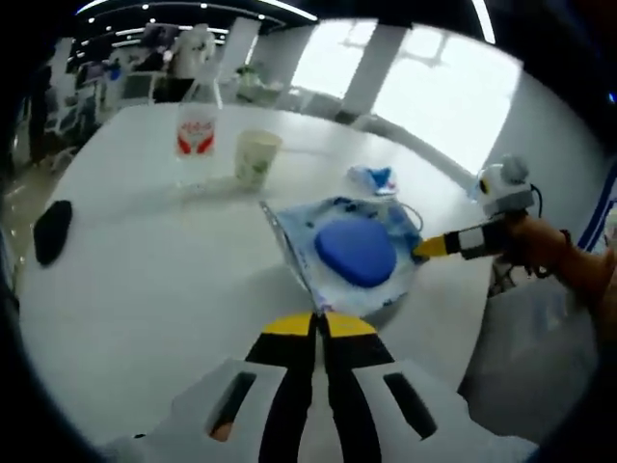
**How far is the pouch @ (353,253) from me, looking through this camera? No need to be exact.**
Around 17 centimetres

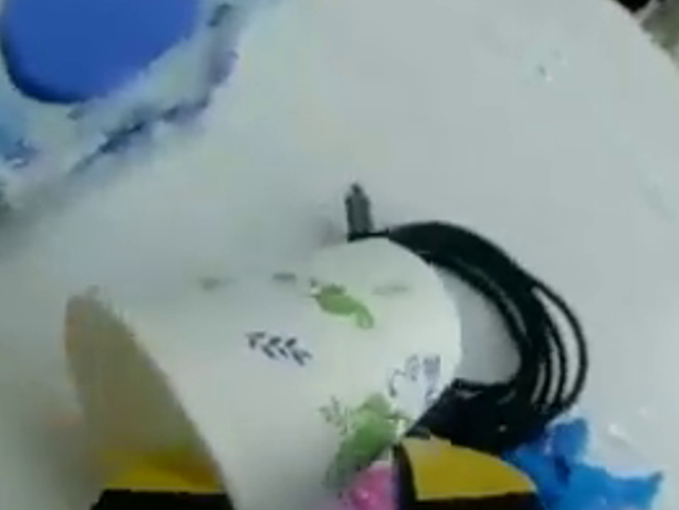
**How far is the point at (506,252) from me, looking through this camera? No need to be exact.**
Around 26 centimetres

